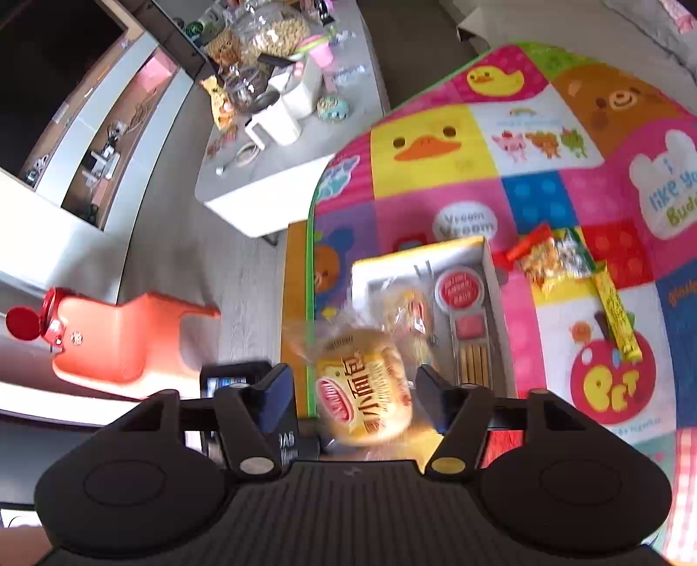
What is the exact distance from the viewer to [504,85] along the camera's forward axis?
0.496 metres

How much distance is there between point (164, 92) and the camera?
1.861 meters

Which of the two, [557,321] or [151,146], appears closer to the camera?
[557,321]

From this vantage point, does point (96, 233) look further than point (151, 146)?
No

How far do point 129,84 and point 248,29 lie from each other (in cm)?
194.1

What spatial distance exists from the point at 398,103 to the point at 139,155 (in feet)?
5.653

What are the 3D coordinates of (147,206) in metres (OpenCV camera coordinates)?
(-1.310, -0.558, 1.715)

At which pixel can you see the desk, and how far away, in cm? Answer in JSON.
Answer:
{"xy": [292, 279], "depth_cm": 49.1}

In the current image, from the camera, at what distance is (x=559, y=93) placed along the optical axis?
40.3 centimetres

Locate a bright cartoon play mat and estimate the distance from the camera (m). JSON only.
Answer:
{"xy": [435, 144], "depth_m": 0.471}

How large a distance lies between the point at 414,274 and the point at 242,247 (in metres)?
1.043

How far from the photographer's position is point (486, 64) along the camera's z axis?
20.91 inches

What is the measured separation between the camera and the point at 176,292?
1351 mm

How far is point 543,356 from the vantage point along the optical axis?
333 millimetres

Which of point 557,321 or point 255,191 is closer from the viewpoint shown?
point 557,321

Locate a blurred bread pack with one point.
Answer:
(363, 388)

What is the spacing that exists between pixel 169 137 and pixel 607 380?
2681 mm

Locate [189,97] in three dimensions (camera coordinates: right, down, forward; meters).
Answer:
(-1.375, -1.645, 2.094)

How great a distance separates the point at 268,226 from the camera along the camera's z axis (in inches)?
39.19

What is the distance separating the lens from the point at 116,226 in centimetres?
155.6
